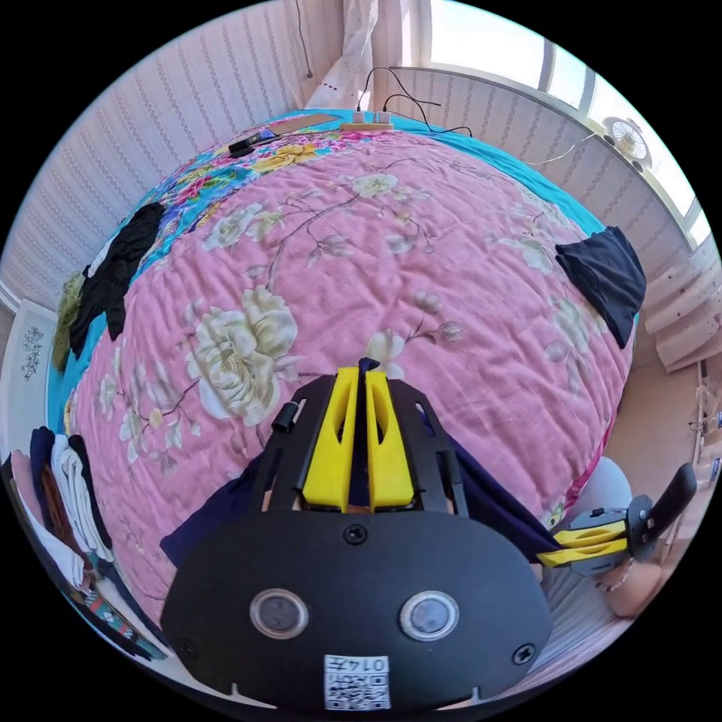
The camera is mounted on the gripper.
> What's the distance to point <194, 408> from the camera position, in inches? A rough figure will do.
10 in
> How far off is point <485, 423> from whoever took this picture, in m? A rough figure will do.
0.21 m
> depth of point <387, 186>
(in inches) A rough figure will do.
13 in
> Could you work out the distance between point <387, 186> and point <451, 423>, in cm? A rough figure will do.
44 cm
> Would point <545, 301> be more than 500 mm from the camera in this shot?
Nope
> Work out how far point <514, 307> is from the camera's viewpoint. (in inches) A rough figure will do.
10 in
